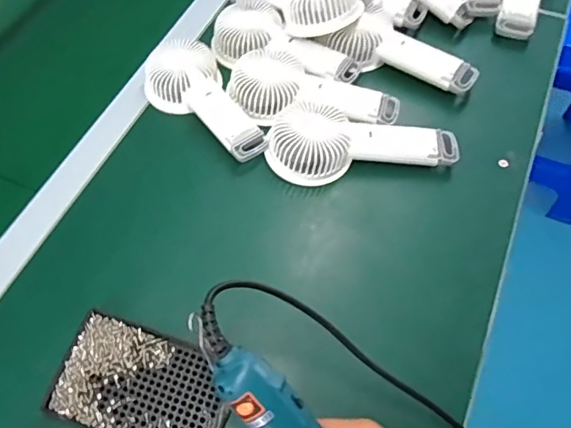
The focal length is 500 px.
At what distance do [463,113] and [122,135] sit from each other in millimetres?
377

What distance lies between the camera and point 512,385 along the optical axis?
114.3 centimetres

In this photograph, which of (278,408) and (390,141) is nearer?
(278,408)

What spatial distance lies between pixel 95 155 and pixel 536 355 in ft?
3.480

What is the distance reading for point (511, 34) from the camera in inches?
24.36

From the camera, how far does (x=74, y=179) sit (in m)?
0.502

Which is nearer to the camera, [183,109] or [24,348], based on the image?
[24,348]

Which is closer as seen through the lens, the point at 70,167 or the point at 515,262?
the point at 70,167

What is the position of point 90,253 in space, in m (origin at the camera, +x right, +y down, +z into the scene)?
(-0.193, 0.039, 0.466)

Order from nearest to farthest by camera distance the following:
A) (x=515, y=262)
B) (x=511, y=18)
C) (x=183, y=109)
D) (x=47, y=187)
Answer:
(x=47, y=187)
(x=183, y=109)
(x=511, y=18)
(x=515, y=262)

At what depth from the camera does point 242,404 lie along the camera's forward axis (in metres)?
0.314

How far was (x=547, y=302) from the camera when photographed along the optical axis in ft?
4.103

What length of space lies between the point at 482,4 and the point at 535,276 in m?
0.827

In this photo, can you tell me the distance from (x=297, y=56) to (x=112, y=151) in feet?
0.780

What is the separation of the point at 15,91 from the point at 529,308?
46.85 inches

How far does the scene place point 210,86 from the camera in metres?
0.532

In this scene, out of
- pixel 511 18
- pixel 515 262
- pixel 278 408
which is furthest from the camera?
pixel 515 262

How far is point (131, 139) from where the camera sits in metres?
0.534

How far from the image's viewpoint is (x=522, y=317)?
1.223 meters

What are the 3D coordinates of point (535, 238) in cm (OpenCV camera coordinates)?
(58.5, 5.5, 131.1)

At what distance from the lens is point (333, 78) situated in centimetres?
56.3

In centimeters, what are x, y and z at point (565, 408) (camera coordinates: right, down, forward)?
(55.7, 39.5, 114.1)

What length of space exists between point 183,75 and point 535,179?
1037 mm
